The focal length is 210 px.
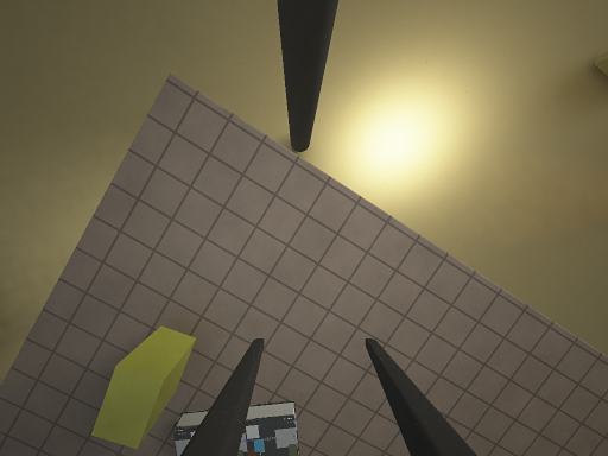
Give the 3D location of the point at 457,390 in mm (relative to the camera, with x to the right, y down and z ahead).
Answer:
(214, 226, 291)

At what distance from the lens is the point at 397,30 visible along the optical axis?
945 mm

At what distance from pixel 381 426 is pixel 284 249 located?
0.286 meters

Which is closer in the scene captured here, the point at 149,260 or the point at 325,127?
the point at 149,260

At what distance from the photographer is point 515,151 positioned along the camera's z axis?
3.342 ft

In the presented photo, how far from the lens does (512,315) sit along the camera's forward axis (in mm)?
282

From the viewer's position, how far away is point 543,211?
1054 millimetres

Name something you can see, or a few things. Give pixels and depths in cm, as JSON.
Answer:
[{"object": "block", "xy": [143, 387], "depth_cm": 20.4}]

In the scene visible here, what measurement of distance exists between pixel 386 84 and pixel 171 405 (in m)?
1.264

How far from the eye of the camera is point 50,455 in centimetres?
28.0

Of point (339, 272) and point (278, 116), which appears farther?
point (278, 116)

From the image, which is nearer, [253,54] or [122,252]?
[122,252]

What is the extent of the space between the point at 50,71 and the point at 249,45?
0.880 meters

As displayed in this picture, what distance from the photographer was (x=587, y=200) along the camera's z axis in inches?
41.58

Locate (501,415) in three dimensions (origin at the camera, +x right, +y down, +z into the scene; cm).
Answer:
(28.2, 26.6, 29.7)

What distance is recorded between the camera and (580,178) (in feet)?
3.424

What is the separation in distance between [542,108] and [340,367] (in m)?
1.516

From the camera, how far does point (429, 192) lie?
1.025m
